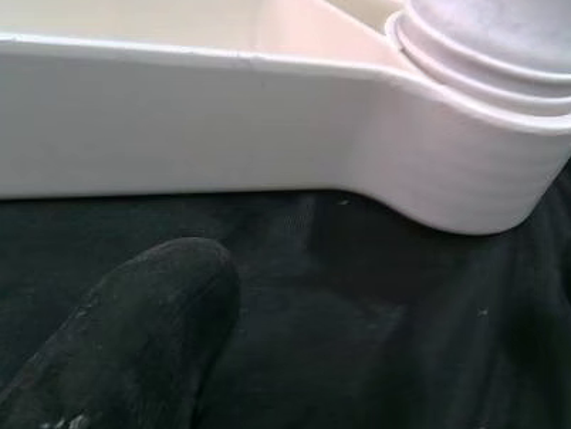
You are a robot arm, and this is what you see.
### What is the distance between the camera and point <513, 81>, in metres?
0.118 metres.

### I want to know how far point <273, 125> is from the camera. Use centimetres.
12.9 centimetres.

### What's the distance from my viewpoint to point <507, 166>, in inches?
5.1 inches.

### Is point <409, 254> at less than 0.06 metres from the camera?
No.

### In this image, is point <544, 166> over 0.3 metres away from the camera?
No.

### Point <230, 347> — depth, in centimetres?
11.1 centimetres.

